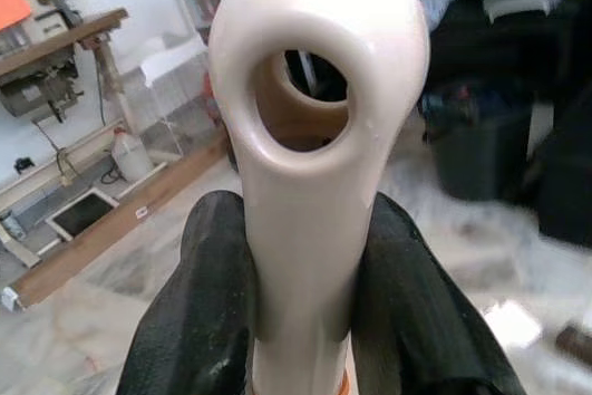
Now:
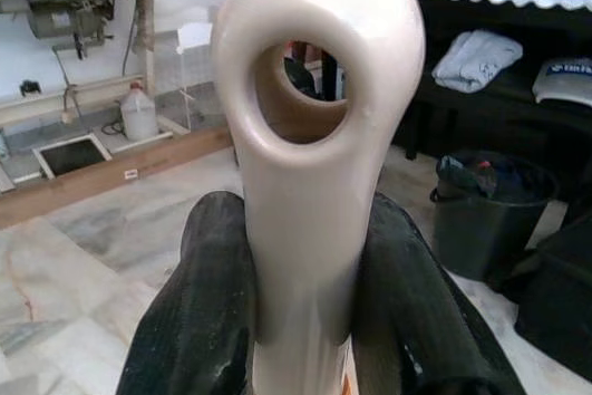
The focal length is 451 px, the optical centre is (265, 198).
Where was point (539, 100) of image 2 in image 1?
[492, 21]
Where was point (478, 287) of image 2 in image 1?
[495, 206]
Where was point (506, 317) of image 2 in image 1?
[529, 226]
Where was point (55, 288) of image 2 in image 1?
[108, 337]
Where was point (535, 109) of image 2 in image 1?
[492, 31]
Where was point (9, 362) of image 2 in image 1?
out of view
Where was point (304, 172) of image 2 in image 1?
moved
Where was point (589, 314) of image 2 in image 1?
out of view
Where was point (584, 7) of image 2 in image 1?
out of view
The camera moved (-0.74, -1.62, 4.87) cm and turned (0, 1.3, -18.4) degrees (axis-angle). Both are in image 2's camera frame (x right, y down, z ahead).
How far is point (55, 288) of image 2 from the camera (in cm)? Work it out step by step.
In image 1: (108, 337)
Lens distortion: small
Corrected for the turn = (108, 337) rotated by (0, -1.3, 18.4) degrees = (60, 279)
Parallax in y = 279 − 288 = -9 px, too small to triangulate
Estimated depth ≈ 118.6 cm
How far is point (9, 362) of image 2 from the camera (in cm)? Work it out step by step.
In image 1: out of view, so can't triangulate
Estimated depth ≈ 100.4 cm
